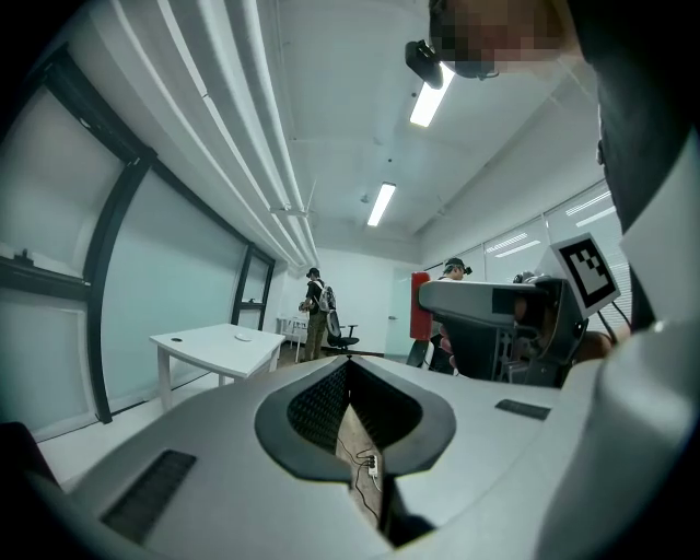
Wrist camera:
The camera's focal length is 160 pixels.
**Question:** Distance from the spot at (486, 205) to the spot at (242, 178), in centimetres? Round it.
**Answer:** Just about 344 cm.

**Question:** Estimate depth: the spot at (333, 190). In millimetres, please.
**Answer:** 3090 mm.

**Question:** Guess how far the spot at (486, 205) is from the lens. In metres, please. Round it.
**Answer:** It's about 2.21 m away.

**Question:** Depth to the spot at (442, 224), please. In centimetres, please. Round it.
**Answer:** Around 354 cm.

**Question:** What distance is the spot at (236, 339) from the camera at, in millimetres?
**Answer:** Maybe 1018 mm.

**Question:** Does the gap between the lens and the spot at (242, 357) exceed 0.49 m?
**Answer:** Yes.

